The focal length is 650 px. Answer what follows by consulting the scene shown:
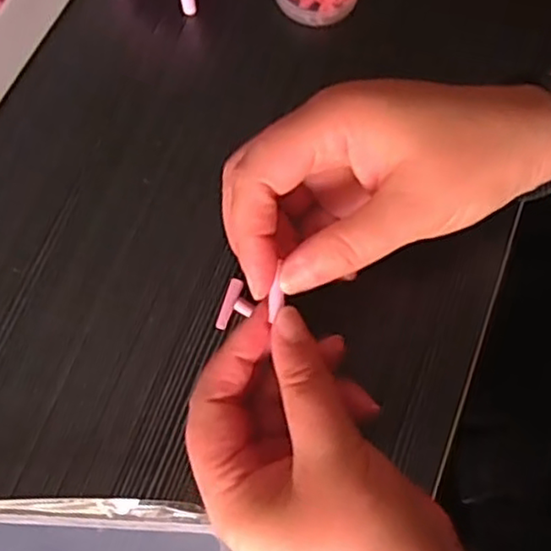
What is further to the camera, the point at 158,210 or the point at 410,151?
the point at 158,210

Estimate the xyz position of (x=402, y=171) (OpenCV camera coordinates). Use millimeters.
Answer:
(48, -39, 248)

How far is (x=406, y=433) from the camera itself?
31.5 centimetres

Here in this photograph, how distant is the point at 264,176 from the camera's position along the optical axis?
0.252 meters

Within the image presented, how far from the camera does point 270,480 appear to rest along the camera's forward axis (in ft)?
0.792

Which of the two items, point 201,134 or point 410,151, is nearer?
point 410,151

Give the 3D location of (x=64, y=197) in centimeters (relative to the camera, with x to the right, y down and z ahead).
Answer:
(-11.4, -4.1, 36.2)

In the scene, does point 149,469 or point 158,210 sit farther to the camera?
point 158,210

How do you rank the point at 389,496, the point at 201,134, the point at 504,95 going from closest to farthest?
the point at 389,496, the point at 504,95, the point at 201,134

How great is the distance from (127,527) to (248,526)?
3.24 inches

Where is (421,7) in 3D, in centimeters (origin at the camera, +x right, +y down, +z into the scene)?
(9.7, -17.5, 44.0)

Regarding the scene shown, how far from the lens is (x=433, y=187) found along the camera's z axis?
246 millimetres

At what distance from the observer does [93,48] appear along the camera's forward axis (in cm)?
40.1

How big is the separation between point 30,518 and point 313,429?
0.146 meters

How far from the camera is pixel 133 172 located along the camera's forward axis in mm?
368

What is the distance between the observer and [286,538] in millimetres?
228

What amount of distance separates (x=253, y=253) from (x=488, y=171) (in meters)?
0.094

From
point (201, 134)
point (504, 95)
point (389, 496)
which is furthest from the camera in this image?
point (201, 134)

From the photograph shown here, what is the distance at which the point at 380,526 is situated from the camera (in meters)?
0.221

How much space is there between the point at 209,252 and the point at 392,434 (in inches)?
5.35

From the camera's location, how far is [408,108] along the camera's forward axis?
25.0 centimetres

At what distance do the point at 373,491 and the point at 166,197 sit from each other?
204 millimetres
